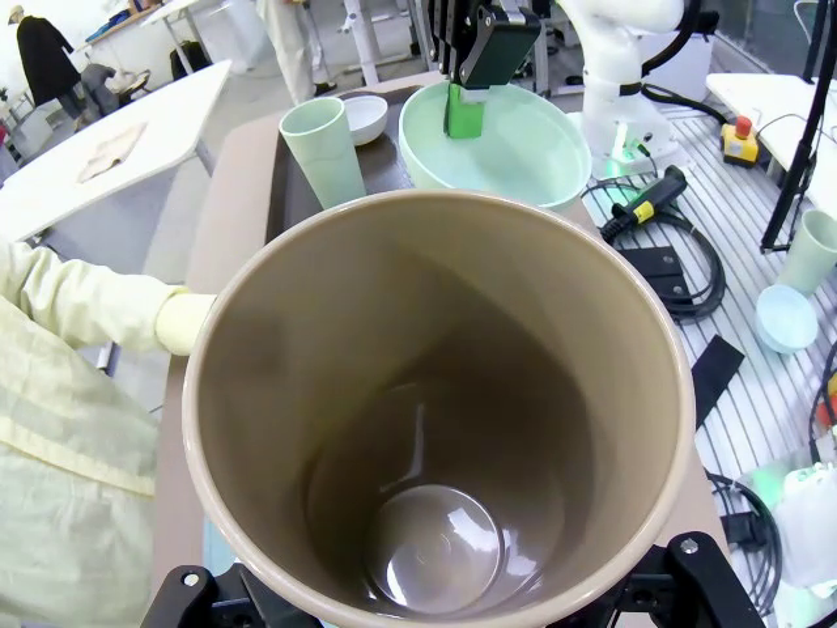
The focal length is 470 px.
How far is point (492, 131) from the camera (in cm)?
29.8
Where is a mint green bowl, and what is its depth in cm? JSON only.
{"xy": [530, 157], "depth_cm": 28.9}
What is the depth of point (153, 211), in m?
2.53
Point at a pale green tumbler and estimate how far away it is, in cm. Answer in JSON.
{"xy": [332, 164], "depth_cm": 58.4}
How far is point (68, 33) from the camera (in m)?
3.41
